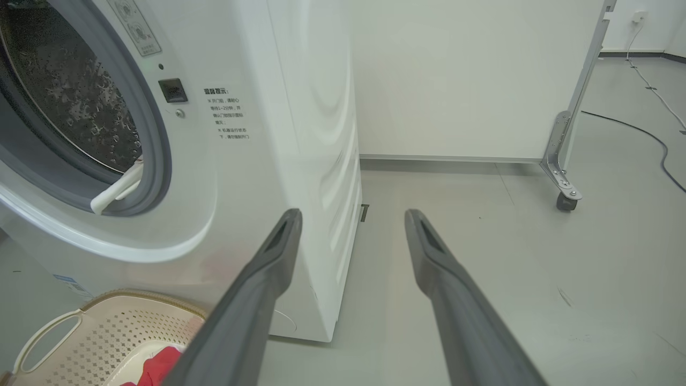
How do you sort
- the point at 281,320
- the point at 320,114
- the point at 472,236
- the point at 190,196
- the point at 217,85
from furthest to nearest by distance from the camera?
the point at 472,236, the point at 281,320, the point at 320,114, the point at 190,196, the point at 217,85

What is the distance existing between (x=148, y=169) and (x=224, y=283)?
0.204m

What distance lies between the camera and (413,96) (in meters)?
0.821

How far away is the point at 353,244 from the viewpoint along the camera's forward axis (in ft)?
2.348

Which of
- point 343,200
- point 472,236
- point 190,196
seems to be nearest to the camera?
point 190,196

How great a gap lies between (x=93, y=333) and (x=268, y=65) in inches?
23.44

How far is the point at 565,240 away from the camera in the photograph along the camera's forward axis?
668 millimetres

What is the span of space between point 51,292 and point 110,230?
54.6 cm

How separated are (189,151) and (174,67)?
0.088 m

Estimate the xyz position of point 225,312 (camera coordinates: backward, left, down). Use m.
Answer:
(-0.067, 0.029, 0.026)

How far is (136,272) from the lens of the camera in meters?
0.453

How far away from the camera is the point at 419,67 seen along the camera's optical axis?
0.767 m

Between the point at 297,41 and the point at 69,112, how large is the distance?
1.563 ft

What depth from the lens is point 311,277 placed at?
38.1 cm

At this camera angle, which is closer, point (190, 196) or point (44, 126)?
point (190, 196)

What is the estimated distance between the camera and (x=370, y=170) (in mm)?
1069

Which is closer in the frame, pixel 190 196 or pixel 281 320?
pixel 190 196

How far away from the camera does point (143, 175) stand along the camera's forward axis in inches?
12.94

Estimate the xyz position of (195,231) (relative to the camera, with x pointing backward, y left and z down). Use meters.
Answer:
(-0.371, 0.203, 0.030)

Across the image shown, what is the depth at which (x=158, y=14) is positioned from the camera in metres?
0.199

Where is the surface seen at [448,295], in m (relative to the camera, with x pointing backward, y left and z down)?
(-0.074, -0.032, 0.024)

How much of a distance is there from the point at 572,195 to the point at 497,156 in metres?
0.251

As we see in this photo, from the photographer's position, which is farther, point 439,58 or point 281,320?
point 439,58
